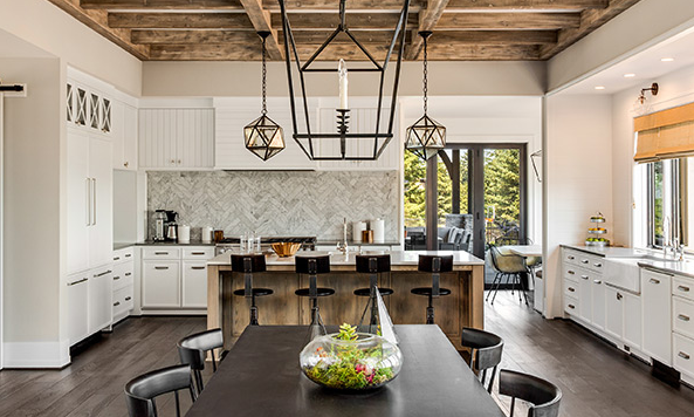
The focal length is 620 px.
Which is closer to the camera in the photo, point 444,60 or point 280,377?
point 280,377

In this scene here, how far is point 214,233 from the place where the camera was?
8.04 meters

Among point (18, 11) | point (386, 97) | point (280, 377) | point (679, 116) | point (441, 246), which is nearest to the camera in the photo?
point (280, 377)

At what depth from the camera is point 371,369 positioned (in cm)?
205

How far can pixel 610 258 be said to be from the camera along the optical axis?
596 centimetres

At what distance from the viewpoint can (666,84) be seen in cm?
635

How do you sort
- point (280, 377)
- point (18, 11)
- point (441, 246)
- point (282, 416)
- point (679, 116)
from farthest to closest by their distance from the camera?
point (441, 246)
point (679, 116)
point (18, 11)
point (280, 377)
point (282, 416)

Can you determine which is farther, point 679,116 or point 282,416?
point 679,116

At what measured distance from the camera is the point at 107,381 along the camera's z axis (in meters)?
4.85

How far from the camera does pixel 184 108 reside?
309 inches

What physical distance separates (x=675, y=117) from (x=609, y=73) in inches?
29.9

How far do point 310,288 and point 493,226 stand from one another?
5631mm

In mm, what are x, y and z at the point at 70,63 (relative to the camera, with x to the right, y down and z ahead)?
(-2456, -1276, 5624)

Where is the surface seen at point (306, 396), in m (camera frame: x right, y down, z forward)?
(-0.14, 0.64, 2.05)

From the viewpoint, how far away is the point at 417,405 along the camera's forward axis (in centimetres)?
195

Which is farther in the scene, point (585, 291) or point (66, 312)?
point (585, 291)

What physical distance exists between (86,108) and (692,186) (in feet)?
19.5

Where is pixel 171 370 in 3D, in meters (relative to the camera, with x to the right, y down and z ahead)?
(-0.69, 0.64, 2.39)

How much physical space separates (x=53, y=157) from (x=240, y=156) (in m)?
2.70

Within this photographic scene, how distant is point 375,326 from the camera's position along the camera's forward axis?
294 centimetres

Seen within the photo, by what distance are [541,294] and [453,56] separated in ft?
10.2

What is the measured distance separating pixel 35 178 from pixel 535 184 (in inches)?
294

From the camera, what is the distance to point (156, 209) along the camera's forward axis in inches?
322
